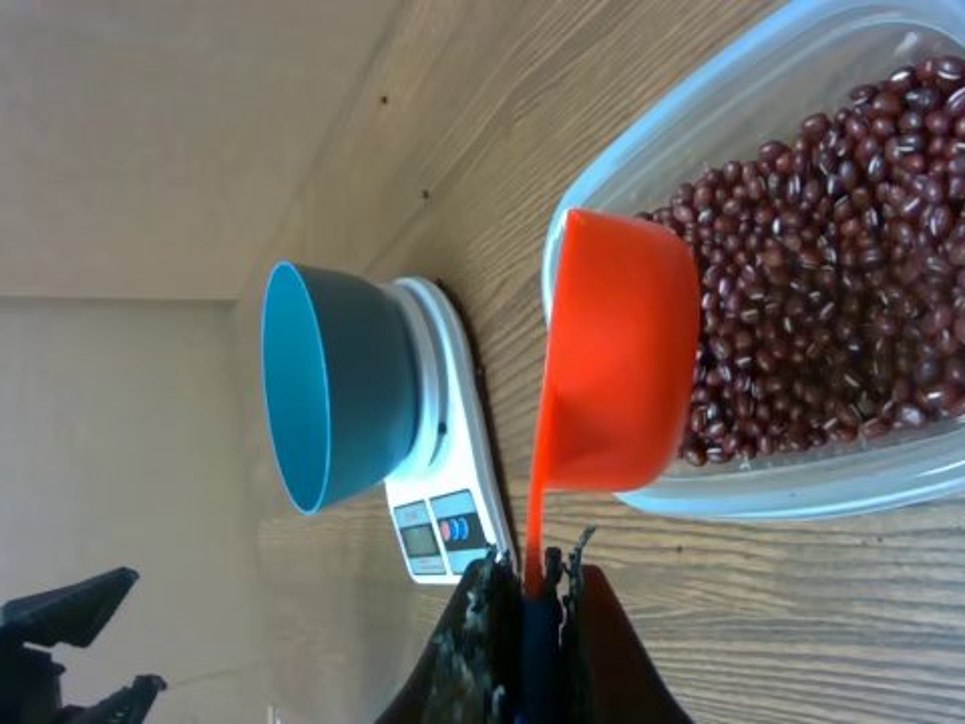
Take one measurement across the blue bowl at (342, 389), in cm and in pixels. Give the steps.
Real span ≈ 13.9 cm
Opposite edges: (325, 270), (355, 494)
Span in pixels = √((355 - 325)² + (494 - 270)²) = 226 px
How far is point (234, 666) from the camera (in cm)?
106.2
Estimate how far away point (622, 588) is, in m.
0.33
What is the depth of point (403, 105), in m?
0.51
